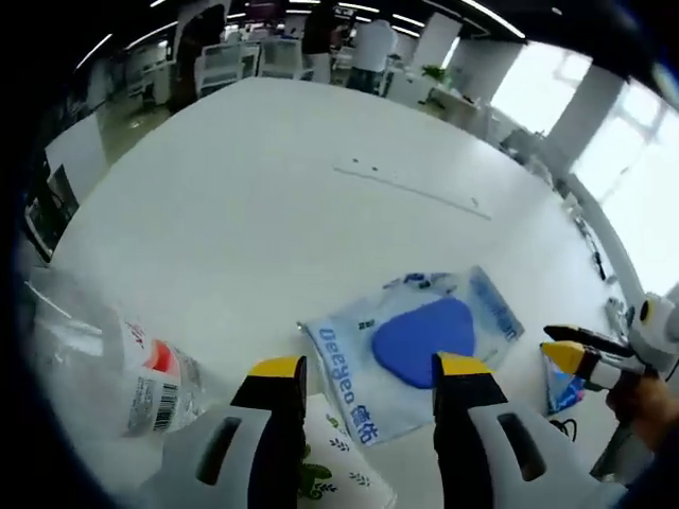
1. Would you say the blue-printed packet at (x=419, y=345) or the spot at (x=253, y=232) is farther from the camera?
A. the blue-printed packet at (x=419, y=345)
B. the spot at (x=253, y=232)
B
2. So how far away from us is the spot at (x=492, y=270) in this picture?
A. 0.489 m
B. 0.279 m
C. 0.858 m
B
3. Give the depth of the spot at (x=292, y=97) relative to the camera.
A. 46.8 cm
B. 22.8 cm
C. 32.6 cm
A
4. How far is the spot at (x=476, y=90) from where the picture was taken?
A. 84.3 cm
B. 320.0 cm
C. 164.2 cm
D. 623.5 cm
B
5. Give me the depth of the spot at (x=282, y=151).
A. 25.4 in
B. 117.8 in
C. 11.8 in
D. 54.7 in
C
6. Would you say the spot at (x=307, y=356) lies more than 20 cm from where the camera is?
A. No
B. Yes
A
